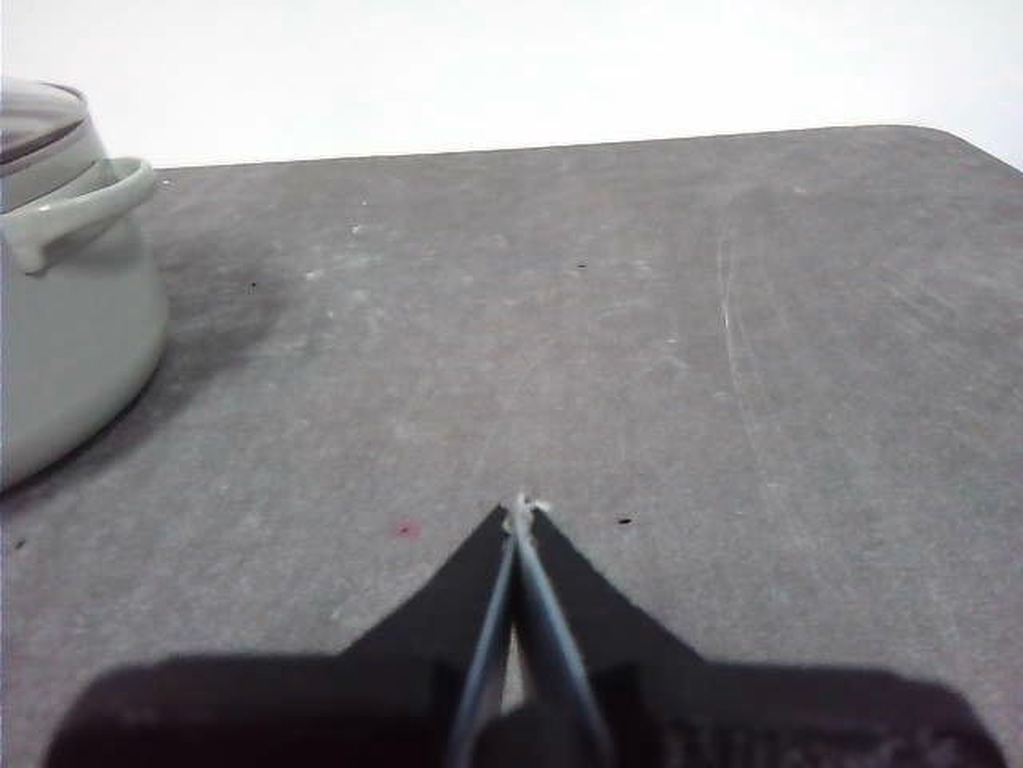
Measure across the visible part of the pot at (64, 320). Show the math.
Physical span ~ 16.9 cm
Edges: (83, 98), (83, 442)
Span in the image = 442 - 98 = 344 px
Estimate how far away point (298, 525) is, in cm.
30.1
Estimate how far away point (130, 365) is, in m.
0.346
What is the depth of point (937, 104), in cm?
71.4
